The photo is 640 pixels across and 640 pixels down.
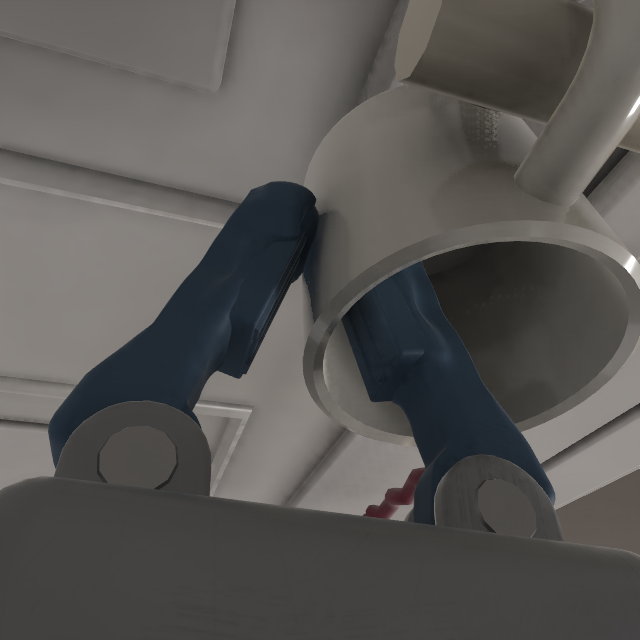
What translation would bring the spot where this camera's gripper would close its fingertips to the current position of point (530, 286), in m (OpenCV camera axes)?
(0.055, 0.012, 0.016)

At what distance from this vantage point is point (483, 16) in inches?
3.09

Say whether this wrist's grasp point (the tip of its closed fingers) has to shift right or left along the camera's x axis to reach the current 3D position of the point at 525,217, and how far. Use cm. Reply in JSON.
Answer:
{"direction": "right", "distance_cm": 3.2}

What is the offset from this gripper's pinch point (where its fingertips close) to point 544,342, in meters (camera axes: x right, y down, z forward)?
(0.055, 0.026, 0.007)

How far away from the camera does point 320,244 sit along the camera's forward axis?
0.348ft

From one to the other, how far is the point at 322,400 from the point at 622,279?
0.199ft

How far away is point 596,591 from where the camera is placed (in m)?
0.052

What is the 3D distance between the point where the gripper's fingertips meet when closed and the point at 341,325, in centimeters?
2.7

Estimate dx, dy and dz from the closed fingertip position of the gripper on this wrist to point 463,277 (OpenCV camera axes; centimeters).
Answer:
(4.3, 0.8, 3.7)

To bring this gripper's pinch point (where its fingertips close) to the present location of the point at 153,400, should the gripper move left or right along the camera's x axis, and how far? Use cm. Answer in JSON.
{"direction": "left", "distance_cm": 2.3}

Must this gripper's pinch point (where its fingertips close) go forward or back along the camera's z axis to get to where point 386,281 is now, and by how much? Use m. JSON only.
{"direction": "back", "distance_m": 0.019}

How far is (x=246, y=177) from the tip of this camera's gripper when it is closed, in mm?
86

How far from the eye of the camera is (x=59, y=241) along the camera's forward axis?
0.218m

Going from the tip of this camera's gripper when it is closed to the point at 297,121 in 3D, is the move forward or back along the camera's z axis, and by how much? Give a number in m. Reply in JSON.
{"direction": "forward", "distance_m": 0.057}

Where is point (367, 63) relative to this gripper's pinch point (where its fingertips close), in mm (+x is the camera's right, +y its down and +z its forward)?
(15, -59, 42)

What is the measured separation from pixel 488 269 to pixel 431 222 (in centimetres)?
7.5

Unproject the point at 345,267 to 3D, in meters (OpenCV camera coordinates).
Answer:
(0.004, -0.009, 0.092)

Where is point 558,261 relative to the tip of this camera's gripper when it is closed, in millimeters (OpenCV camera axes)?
(58, 6, 5)

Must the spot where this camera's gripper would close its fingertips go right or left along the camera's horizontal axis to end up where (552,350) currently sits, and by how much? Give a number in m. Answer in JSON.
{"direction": "right", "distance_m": 0.056}

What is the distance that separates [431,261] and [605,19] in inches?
3.56
